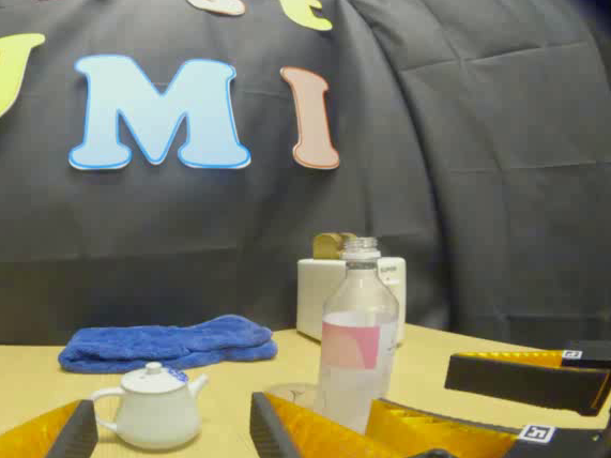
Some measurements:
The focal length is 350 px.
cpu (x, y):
Cpu not visible.
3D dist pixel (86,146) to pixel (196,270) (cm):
36.7
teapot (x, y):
(154,407)
